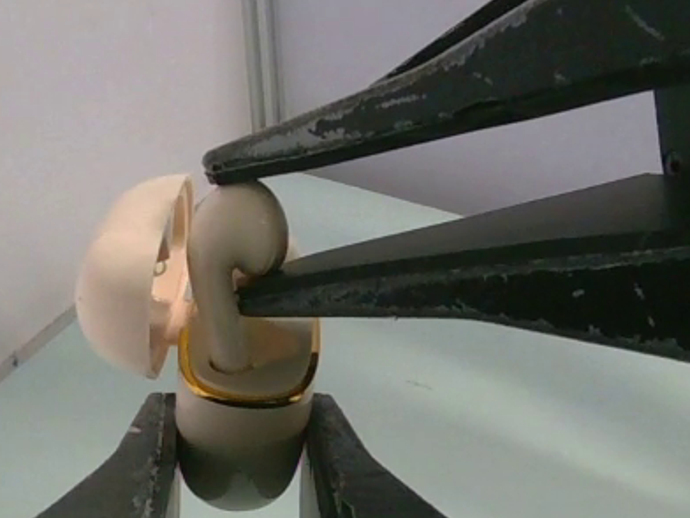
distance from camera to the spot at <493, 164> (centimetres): 82.7
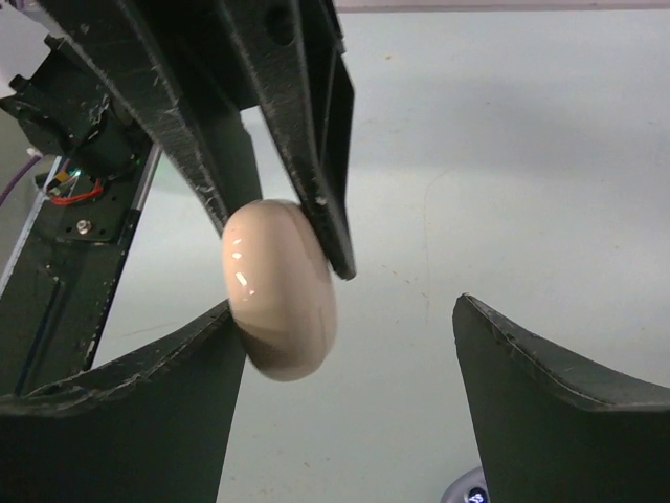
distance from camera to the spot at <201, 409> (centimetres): 10.3
